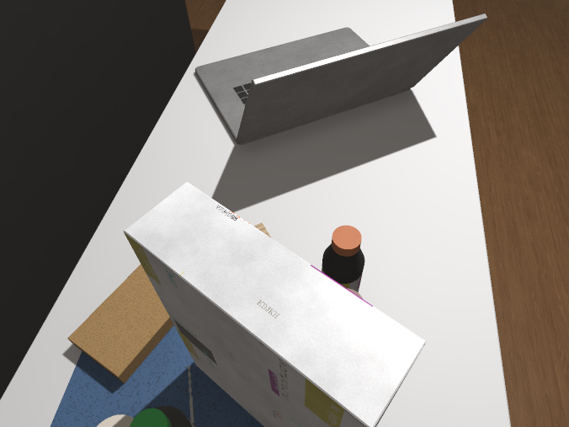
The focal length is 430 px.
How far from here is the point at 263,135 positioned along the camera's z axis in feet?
2.374

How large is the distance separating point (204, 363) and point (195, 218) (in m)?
0.209

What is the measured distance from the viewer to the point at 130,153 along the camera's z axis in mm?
1336

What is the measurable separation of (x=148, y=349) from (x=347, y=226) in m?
0.268

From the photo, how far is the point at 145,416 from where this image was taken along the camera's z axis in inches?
13.91

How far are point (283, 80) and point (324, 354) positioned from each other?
37.5cm

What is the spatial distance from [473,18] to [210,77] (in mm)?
471

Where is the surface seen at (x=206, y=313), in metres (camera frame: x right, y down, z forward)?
(-0.051, 0.066, 0.287)

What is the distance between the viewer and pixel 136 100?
1328 millimetres

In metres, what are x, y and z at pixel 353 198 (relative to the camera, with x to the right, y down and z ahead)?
(0.104, -0.023, 0.646)

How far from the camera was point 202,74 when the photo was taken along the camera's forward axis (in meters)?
0.833

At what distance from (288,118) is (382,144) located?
0.546 ft

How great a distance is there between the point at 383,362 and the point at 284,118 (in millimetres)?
504

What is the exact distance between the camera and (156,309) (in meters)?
0.518

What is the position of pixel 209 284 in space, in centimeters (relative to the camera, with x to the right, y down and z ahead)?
(-4.6, 4.3, 26.5)

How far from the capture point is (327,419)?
257 millimetres

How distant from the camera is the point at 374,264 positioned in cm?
57.4

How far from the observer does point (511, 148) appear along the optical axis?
176.9 cm
